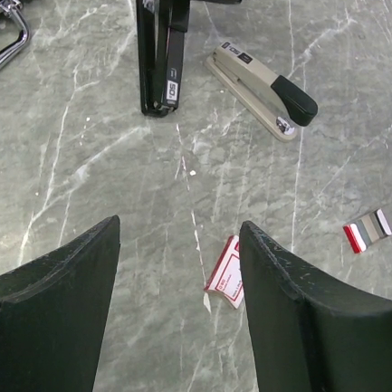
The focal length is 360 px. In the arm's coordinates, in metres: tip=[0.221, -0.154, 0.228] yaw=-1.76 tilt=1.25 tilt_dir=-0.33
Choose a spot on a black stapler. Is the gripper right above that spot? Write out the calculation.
Black stapler: at (158, 55)
Spot straight below the gripper: (100, 272)
Gap right in the image ≈ 0.032 m
Gap up in the image ≈ 0.221 m
Image right, in the arm's axes = (cos(yaw), sin(yaw)) = (cos(-1.76), sin(-1.76)) = (-0.188, -0.982)
Image up, in the arm's axes = (-sin(yaw), cos(yaw)) = (0.982, -0.188)
Move = gap right × image right + gap up × image up = 0.032 × (-0.188, -0.982) + 0.221 × (0.982, -0.188) = (0.211, -0.073) m
New position = tip + move = (0.221, -0.154) + (0.211, -0.073) = (0.432, -0.227) m
Length of the move = √(0.211² + (-0.073)²) = 0.223 m
Lined up (within 0.02 m)? 0.223 ≥ 0.02, so no
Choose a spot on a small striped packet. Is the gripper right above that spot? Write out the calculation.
Small striped packet: at (368, 230)
Spot straight below the gripper: (100, 272)
Gap right in the image ≈ 0.346 m
Gap up in the image ≈ 0.069 m
Image right, in the arm's axes = (cos(yaw), sin(yaw)) = (cos(-1.76), sin(-1.76)) = (-0.188, -0.982)
Image up, in the arm's axes = (-sin(yaw), cos(yaw)) = (0.982, -0.188)
Move = gap right × image right + gap up × image up = 0.346 × (-0.188, -0.982) + 0.069 × (0.982, -0.188) = (0.003, -0.353) m
New position = tip + move = (0.221, -0.154) + (0.003, -0.353) = (0.224, -0.507) m
Length of the move = √(0.003² + (-0.353)²) = 0.353 m
Lined up (within 0.02 m)? 0.353 ≥ 0.02, so no
